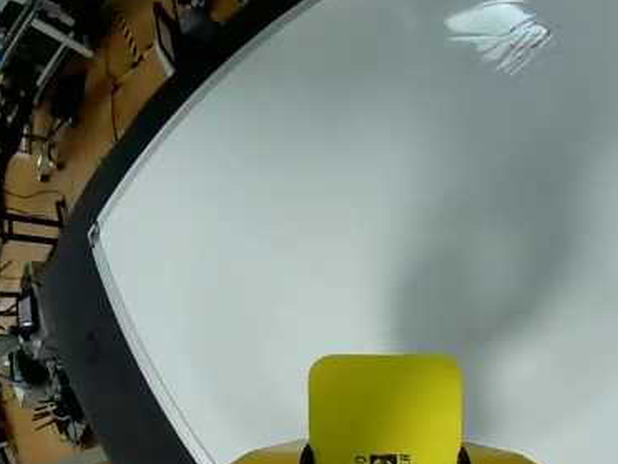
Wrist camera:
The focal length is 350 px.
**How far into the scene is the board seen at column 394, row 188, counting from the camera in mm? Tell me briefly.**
Along the camera's viewing axis, the board seen at column 394, row 188 is 196 millimeters out.

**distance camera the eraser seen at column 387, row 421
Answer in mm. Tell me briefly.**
In camera coordinates, the eraser seen at column 387, row 421 has a depth of 87 millimeters.

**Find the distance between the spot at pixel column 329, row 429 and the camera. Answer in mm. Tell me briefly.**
The spot at pixel column 329, row 429 lies at roughly 89 millimeters from the camera.

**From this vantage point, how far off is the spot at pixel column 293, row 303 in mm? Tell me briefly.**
The camera is separated from the spot at pixel column 293, row 303 by 208 millimeters.

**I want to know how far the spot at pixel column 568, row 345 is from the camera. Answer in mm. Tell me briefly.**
Looking through the camera, the spot at pixel column 568, row 345 is about 141 millimeters away.

